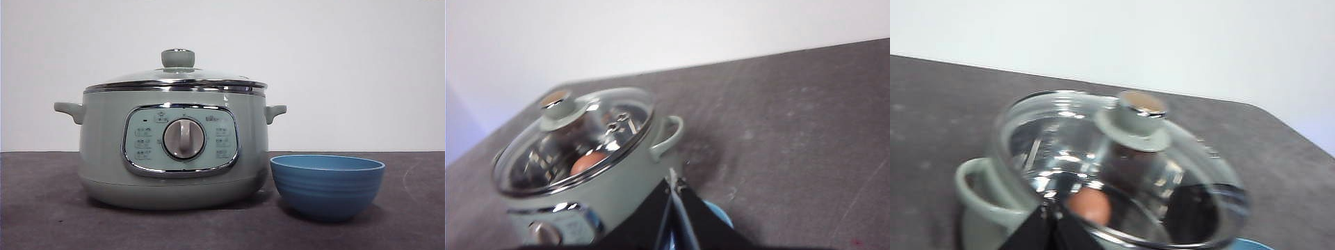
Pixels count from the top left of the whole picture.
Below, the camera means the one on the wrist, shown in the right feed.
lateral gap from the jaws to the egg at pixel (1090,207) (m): 0.037 right
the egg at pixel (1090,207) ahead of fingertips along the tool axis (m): 0.241
